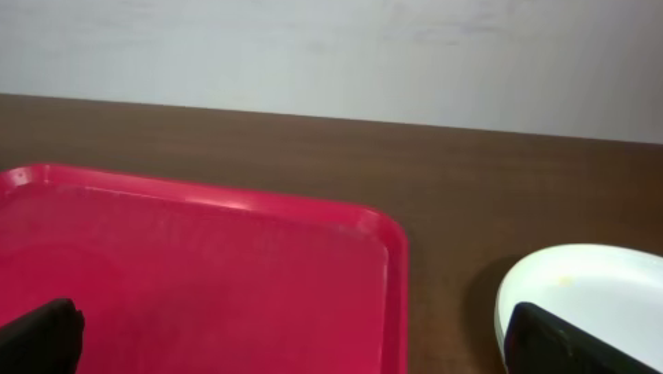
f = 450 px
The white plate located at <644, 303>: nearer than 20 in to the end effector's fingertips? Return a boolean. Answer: True
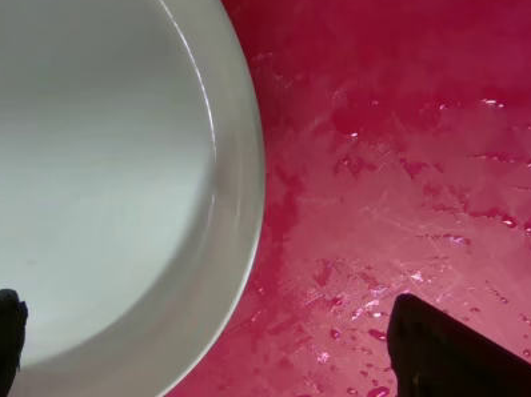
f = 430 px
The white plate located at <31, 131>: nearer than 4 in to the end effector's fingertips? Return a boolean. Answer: True
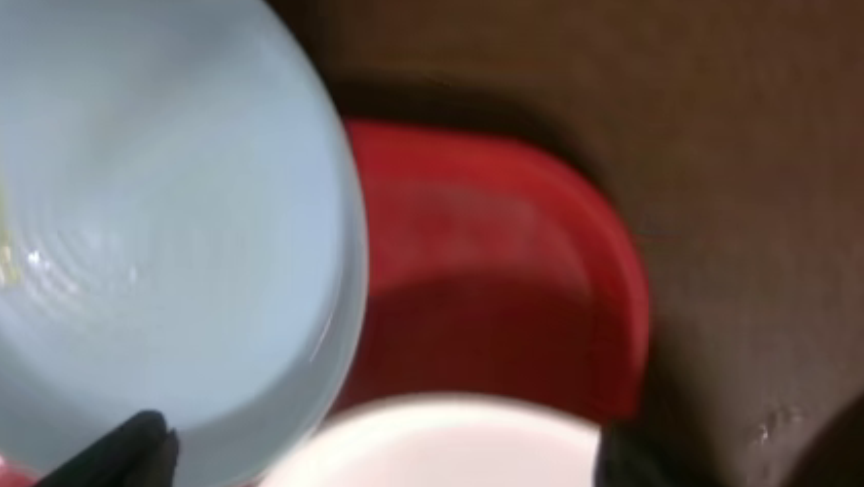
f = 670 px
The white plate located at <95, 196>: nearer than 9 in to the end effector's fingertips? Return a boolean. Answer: True
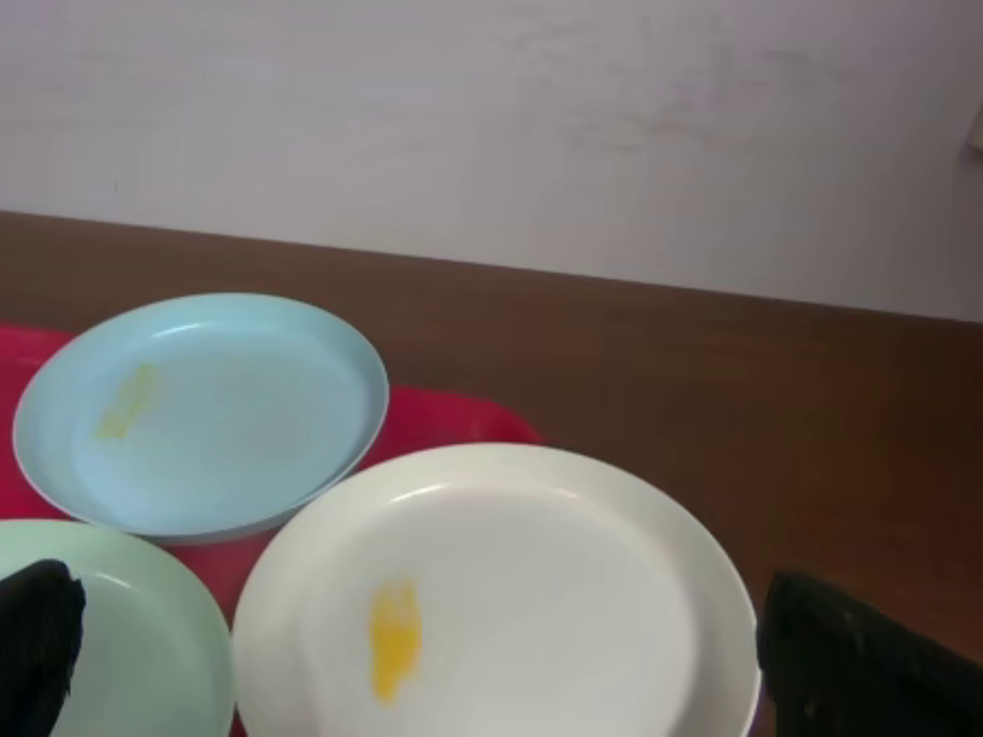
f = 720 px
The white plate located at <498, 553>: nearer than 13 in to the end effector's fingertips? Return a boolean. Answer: True
